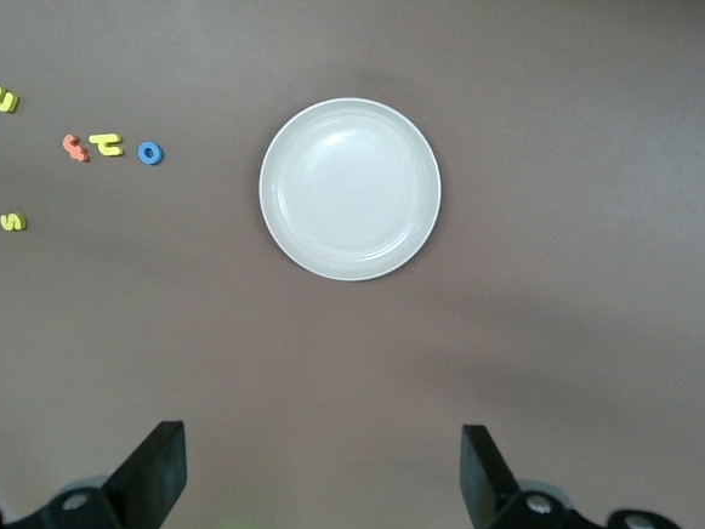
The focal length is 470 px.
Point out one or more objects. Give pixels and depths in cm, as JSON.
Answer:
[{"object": "beige plate", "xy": [350, 189], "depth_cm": 53.1}]

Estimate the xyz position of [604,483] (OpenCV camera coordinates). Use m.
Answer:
(0.323, 0.281, 0.592)

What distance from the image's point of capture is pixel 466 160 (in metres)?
0.520

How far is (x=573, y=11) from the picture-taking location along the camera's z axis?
0.479m

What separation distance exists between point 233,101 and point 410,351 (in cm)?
35.7

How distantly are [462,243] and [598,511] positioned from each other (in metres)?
0.399

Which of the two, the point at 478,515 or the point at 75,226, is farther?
the point at 75,226

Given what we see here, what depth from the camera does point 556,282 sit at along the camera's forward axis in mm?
542

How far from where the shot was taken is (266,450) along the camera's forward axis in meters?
0.620

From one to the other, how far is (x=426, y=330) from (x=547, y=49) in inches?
13.30

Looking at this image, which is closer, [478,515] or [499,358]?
[478,515]

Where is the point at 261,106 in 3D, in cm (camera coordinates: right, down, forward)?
(-10.1, -17.7, 52.3)

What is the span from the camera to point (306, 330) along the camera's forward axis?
1.899 feet

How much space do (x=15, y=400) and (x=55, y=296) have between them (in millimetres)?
168

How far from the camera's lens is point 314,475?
62.2 centimetres

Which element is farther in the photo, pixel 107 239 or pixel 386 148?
pixel 107 239

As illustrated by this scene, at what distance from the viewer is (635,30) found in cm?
47.9

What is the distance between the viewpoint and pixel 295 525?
2.113 feet
